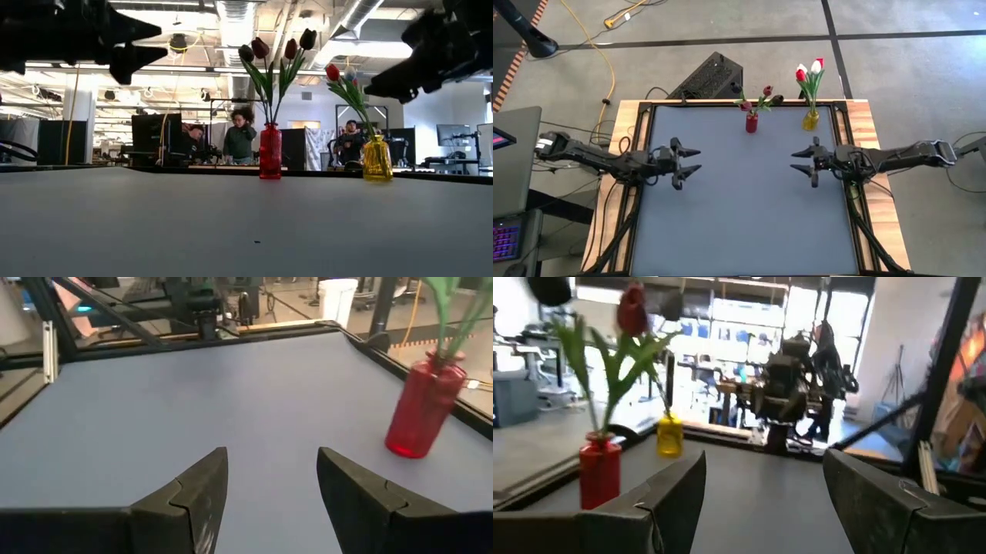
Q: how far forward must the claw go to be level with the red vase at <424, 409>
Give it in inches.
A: The red vase at <424, 409> is 6.5 in ahead.
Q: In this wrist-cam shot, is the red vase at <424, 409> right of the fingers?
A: Yes.
